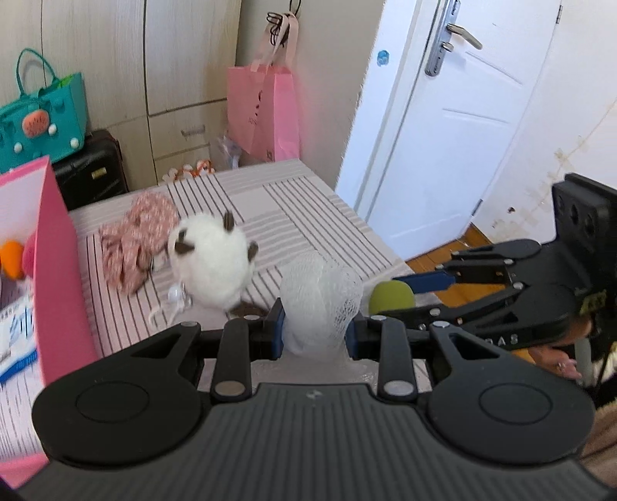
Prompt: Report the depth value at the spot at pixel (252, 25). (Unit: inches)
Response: I'd say 30.7 in.

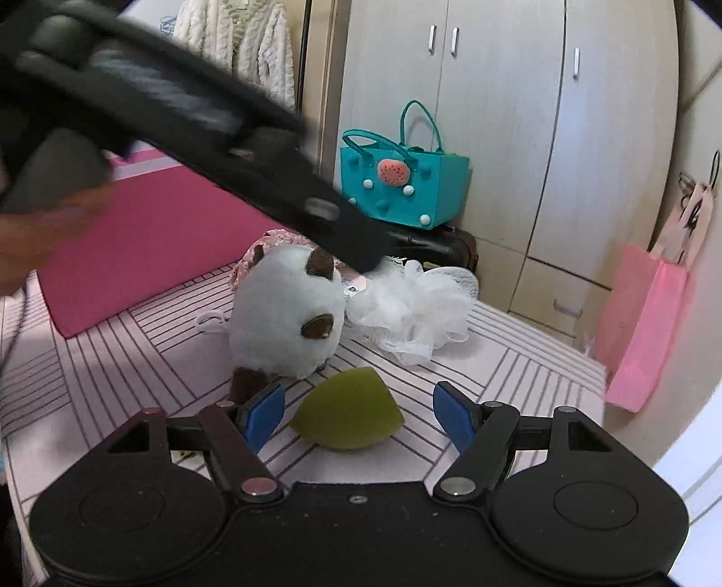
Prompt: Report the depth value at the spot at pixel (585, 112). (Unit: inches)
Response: I'd say 24.0 in.

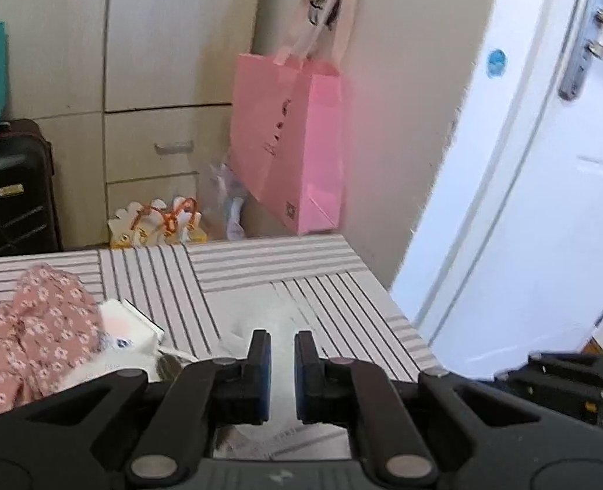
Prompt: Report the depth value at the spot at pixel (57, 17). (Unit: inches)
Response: I'd say 27.1 in.

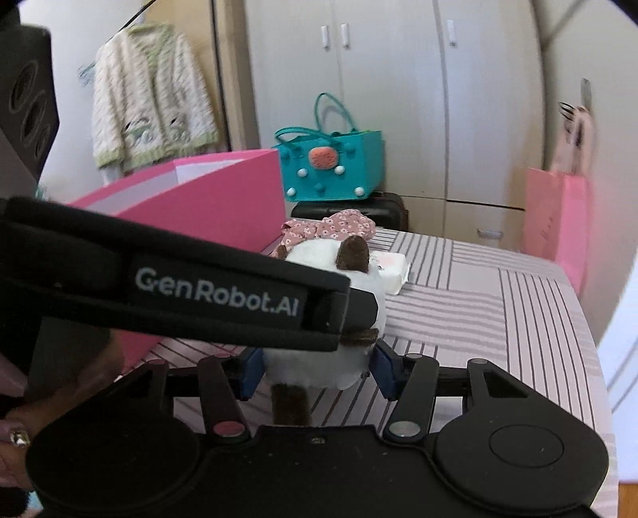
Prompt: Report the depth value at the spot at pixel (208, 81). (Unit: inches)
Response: I'd say 42.2 in.

